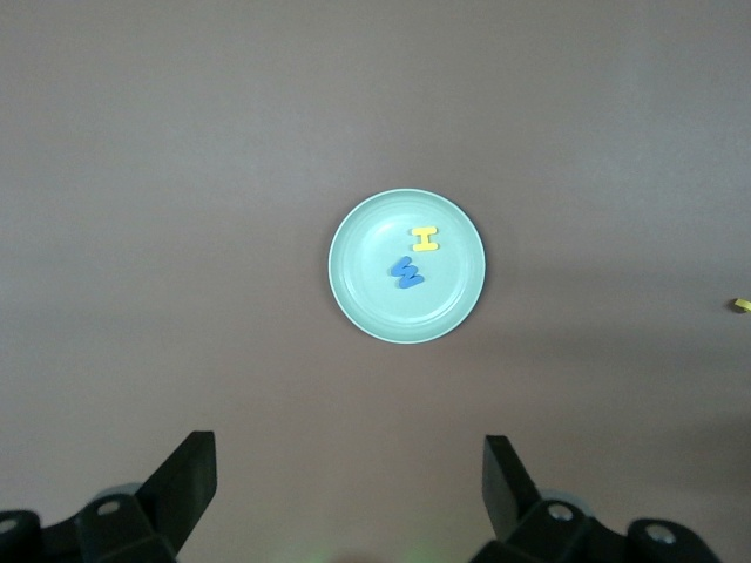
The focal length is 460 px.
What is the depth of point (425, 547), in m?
0.675
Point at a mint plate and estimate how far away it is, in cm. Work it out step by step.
Position in the image: (353, 293)
Endpoints: (327, 266), (486, 266)
Span in pixels = 486 - 327 = 159 px
Real span: about 20.2 cm
Depth = focal length * real span / span in pixels = 460 * 20.2 / 159 = 58.4 cm
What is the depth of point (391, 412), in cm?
64.3
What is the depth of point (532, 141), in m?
0.566
